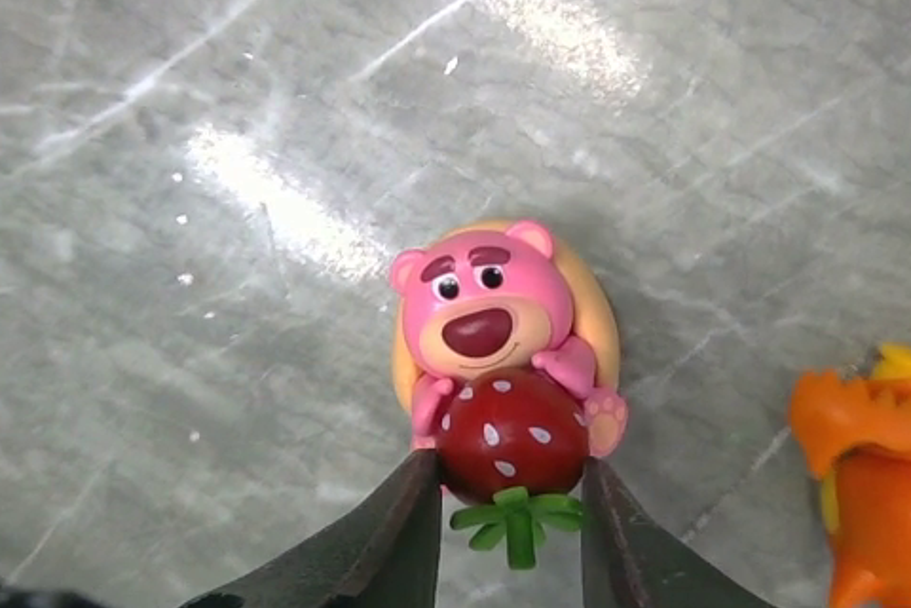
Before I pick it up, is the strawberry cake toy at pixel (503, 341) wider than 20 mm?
yes

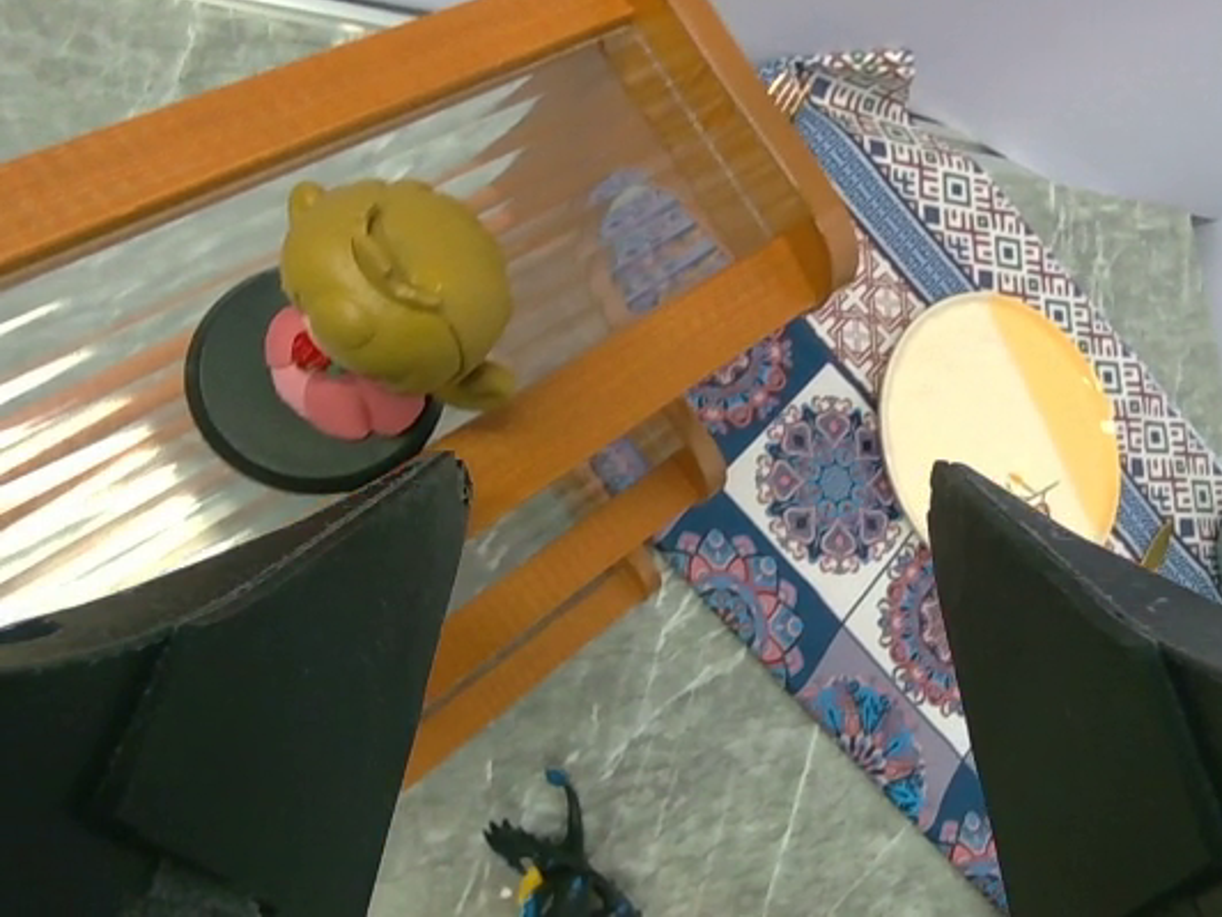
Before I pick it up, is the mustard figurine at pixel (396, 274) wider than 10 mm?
yes

